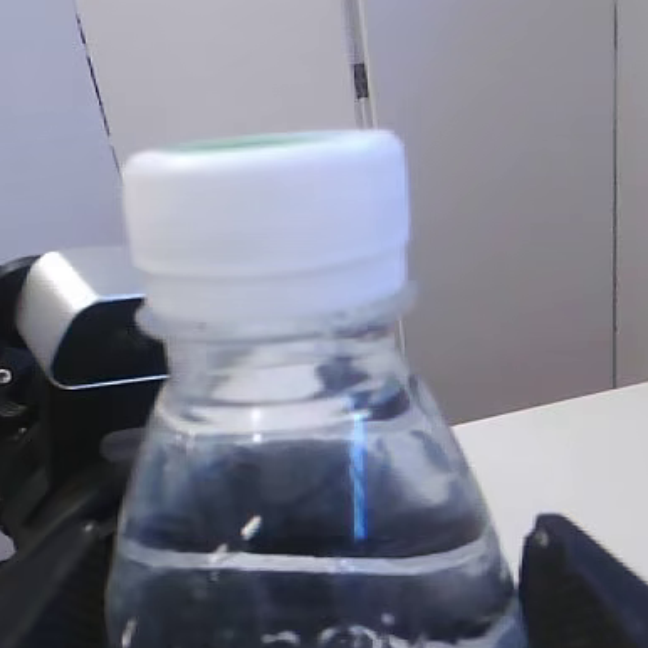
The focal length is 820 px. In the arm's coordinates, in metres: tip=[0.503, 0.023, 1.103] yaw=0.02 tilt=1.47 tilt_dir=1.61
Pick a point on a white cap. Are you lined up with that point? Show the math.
White cap: pixel (267, 203)
Spot straight below the gripper: (309, 542)
Error right in the picture ≈ 0.002 m
Error up in the picture ≈ -0.001 m
Picture right, in the arm's axes = (cos(yaw), sin(yaw)) = (cos(0.02), sin(0.02)) = (1.000, 0.020)
Picture up, in the arm's axes = (-sin(yaw), cos(yaw)) = (-0.020, 1.000)
Move = error right × picture right + error up × picture up = 0.002 × (1.000, 0.020) + (-0.001) × (-0.020, 1.000) = (0.002, -0.001) m
Goal = tip + move = (0.503, 0.023) + (0.002, -0.001) = (0.505, 0.022) m
Distance to move = √(0.002² + (-0.001)²) = 0.002 m
Lined up (within 0.02 m)? 0.002 < 0.02, so yes
